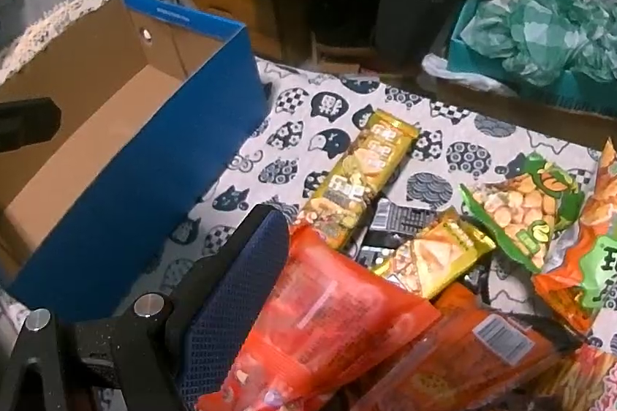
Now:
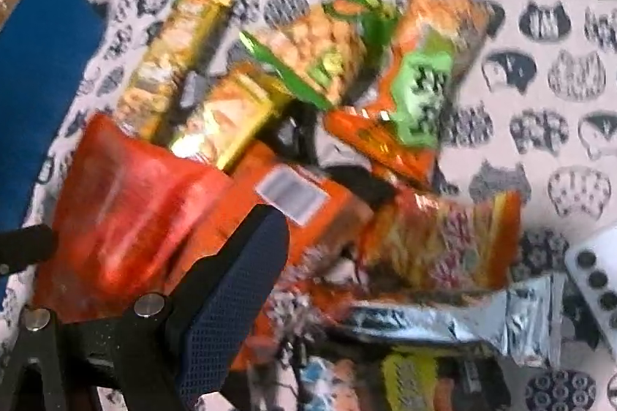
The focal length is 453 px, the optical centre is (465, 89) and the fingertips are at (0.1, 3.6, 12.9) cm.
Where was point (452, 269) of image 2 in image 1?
[606, 407]
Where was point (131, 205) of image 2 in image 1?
[340, 320]
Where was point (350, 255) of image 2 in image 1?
[526, 388]
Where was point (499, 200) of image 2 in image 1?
out of view
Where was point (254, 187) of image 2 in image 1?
[471, 329]
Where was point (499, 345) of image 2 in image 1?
out of view
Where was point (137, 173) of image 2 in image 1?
[350, 292]
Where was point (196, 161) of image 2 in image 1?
[404, 290]
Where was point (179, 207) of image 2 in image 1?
[387, 330]
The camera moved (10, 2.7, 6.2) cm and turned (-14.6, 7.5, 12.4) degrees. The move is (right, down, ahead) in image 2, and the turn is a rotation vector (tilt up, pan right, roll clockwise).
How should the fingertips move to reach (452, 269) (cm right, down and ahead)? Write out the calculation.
Same point in image 1: (606, 407)
Lens distortion: too large to triangulate
Depth ≈ 22.3 cm
Right of the camera ≈ -0.7 cm
Down from the camera ≈ 9.4 cm
Offset = (right, down, depth) - fingertips = (-0.7, 9.4, 22.3) - (0.1, 3.6, 12.9) = (-0.8, 5.8, 9.4) cm
Would the fingertips close on that exact spot? no
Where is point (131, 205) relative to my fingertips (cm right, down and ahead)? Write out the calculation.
Same point in image 1: (340, 320)
Lens distortion: too large to triangulate
Depth ≈ 18.8 cm
Right of the camera ≈ -18.0 cm
Down from the camera ≈ 6.3 cm
Offset = (right, down, depth) - fingertips = (-18.0, 6.3, 18.8) - (0.1, 3.6, 12.9) = (-18.1, 2.7, 5.9) cm
Would the fingertips close on that exact spot? no
